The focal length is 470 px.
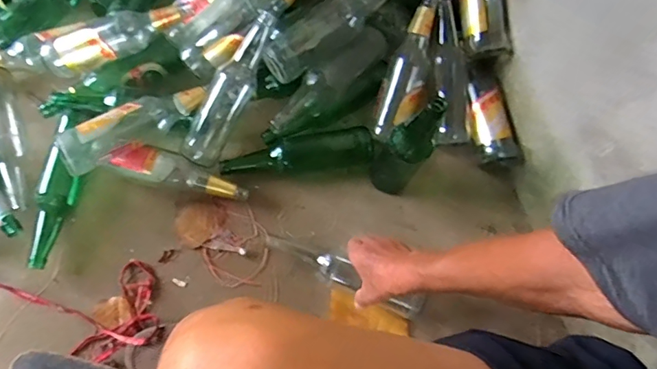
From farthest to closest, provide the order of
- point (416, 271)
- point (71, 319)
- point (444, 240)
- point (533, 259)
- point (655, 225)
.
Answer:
point (444, 240) → point (71, 319) → point (416, 271) → point (533, 259) → point (655, 225)

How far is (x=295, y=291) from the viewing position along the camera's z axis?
2.489ft

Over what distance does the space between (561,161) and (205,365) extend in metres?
0.703

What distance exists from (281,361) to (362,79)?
0.711 metres

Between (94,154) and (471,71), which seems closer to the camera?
(94,154)

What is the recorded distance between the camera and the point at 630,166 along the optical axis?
0.643 metres

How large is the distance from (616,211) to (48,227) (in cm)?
71.9

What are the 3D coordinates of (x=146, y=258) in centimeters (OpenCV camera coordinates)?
(-30.3, 12.4, 75.1)

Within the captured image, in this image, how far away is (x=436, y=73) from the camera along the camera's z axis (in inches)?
33.38

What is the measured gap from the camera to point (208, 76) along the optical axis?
0.792 meters

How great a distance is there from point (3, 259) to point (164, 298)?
0.900ft

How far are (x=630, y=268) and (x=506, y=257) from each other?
0.138 meters

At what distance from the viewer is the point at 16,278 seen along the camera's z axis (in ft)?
2.304

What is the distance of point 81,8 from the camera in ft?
2.845

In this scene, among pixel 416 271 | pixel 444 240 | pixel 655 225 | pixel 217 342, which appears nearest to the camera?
pixel 217 342

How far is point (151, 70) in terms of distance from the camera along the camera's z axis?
2.662ft

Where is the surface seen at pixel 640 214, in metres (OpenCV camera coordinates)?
(0.188, 0.019, 0.307)

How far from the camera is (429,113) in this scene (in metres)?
0.633

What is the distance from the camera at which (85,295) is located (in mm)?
708

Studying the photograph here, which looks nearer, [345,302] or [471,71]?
[345,302]

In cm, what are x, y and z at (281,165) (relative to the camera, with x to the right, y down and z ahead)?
(-8.3, -3.3, 79.5)

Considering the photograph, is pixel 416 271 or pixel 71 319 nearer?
pixel 416 271

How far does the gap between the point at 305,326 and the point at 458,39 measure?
2.438ft
